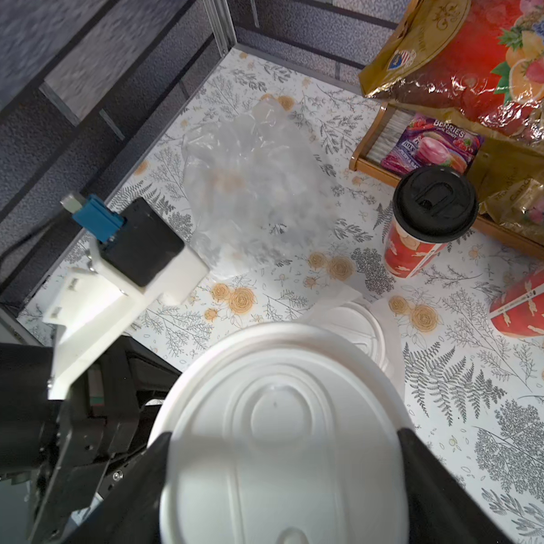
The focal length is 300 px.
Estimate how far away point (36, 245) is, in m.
0.591
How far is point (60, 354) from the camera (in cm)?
14.8
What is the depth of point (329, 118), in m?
0.611
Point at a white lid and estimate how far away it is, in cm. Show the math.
Position in the image: (282, 414)
Opposite edges: (151, 433), (395, 433)
Size in the image = 395 - 151 = 244 px
True size: about 7.2 cm
Distance = focal length * true size / size in the image = 300 * 7.2 / 244 = 8.9 cm
